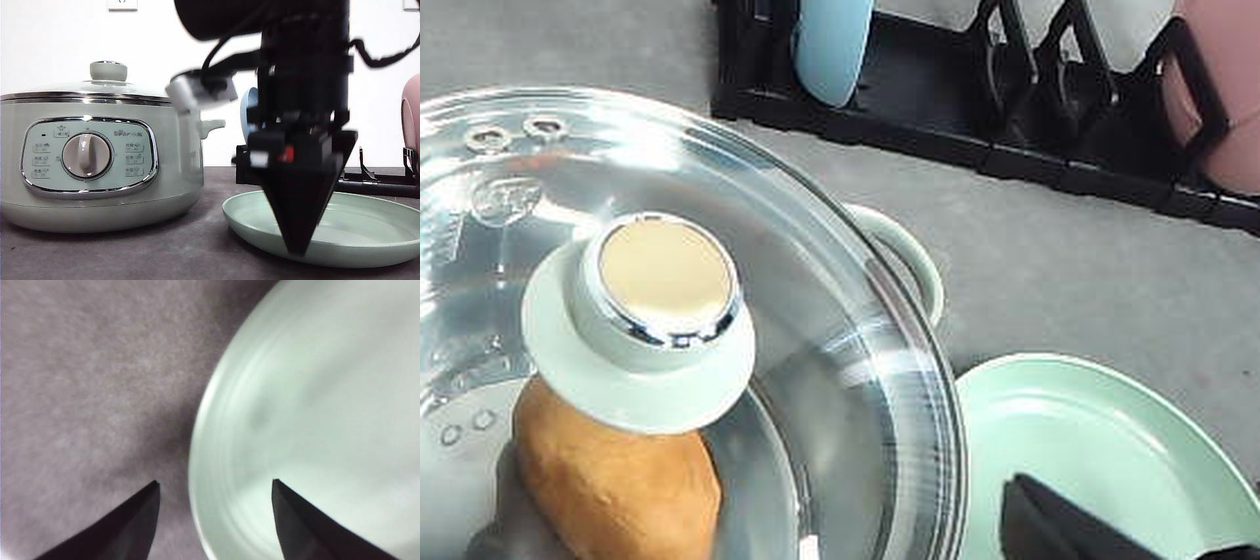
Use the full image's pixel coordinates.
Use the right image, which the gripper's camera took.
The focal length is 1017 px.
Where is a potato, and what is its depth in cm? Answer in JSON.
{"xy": [619, 489], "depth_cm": 34.6}
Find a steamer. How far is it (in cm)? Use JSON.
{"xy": [571, 466], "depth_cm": 35.0}
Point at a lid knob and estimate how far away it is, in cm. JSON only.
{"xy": [637, 320], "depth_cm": 27.5}
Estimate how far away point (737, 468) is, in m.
0.439
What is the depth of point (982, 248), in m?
0.630
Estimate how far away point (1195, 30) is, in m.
0.695
